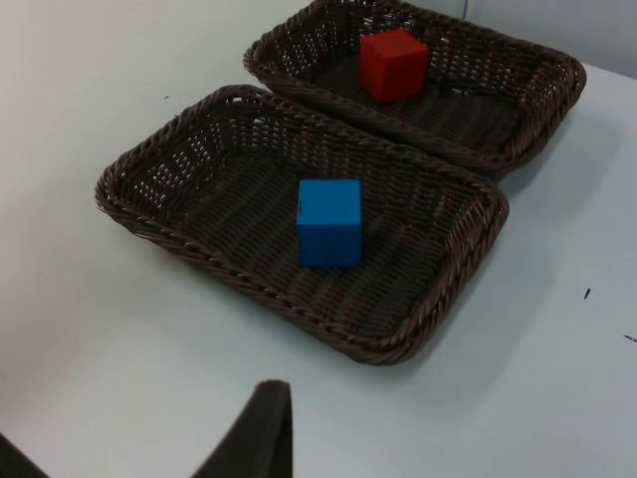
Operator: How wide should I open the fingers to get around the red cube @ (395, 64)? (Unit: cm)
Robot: ~6.8 cm
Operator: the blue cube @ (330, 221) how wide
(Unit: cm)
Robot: ~4.9 cm
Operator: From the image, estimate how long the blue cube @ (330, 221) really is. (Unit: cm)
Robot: ~7.1 cm
